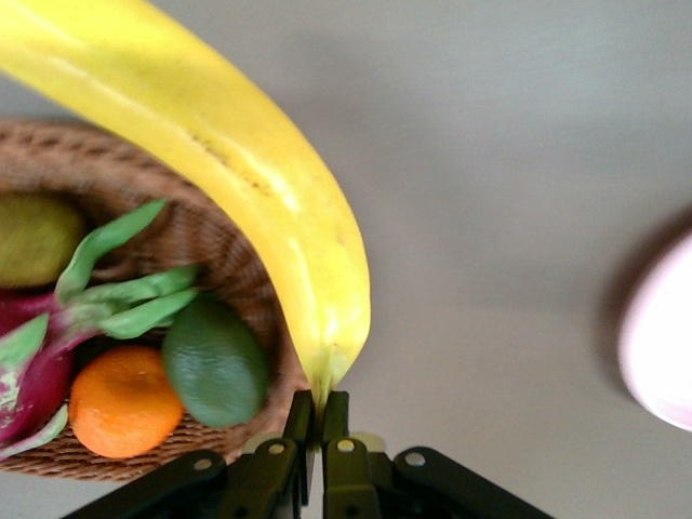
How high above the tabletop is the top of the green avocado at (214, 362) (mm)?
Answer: It reaches 78 millimeters.
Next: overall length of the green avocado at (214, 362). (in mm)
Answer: 78 millimeters, roughly.
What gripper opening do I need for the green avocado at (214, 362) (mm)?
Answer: I'd say 56 millimeters.
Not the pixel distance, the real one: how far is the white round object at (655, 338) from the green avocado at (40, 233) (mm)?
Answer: ~416 millimeters
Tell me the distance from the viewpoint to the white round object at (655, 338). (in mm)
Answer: Depth: 308 millimeters.
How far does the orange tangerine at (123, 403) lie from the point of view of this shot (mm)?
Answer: Looks like 262 millimeters.
